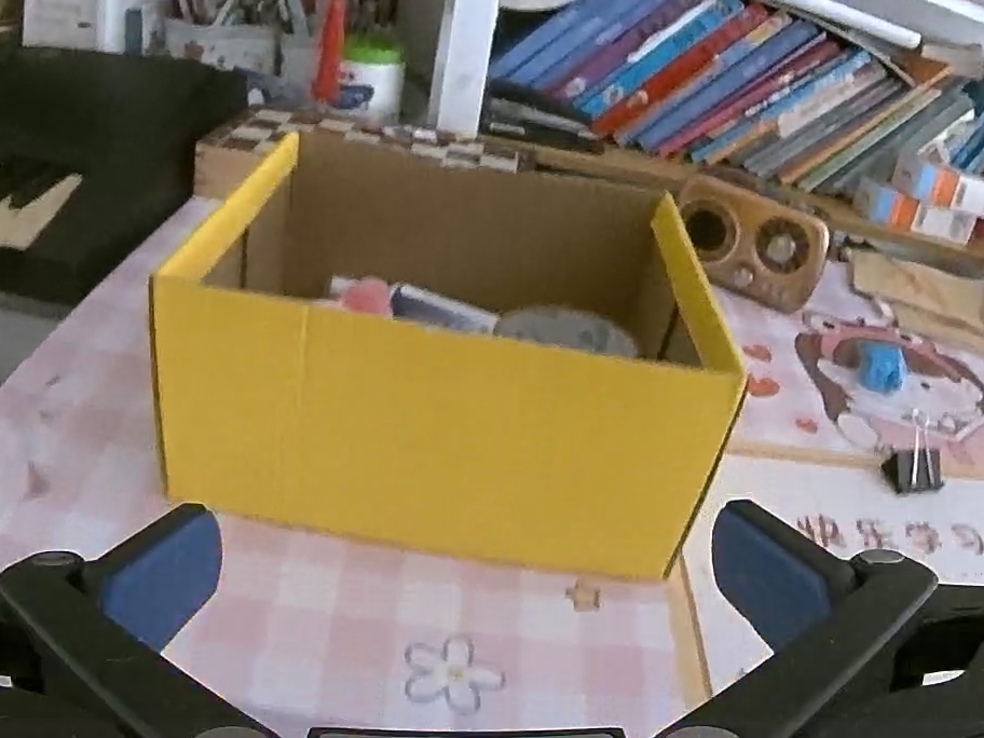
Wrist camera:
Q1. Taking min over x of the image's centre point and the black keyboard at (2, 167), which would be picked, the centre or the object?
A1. the object

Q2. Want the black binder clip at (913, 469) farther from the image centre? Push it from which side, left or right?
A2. left

